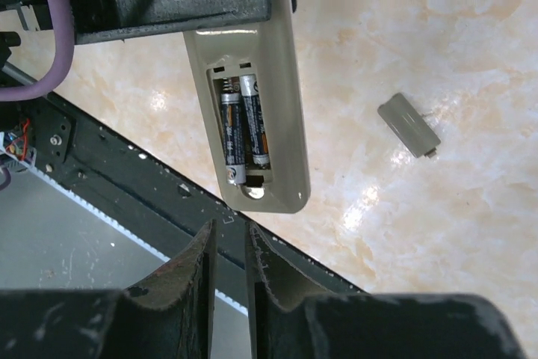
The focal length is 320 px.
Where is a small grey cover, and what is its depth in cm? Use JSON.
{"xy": [409, 134], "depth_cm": 28.3}
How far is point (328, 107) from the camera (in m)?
0.302
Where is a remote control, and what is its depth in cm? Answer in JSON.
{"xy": [286, 113], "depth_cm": 14.1}
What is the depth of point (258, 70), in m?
0.135
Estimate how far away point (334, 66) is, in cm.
28.7
